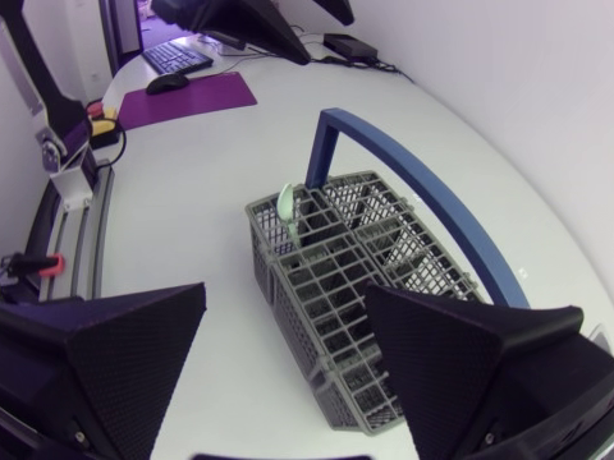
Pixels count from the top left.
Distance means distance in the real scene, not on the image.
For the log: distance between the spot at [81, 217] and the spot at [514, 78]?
93.2 centimeters
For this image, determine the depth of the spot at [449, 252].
40.4 centimeters
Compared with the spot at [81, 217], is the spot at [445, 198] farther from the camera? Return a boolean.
false
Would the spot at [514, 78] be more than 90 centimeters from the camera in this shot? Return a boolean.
false
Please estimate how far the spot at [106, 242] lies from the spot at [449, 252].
50.7 centimeters
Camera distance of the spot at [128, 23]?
277.6 centimeters
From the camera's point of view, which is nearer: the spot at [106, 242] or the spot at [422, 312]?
the spot at [422, 312]
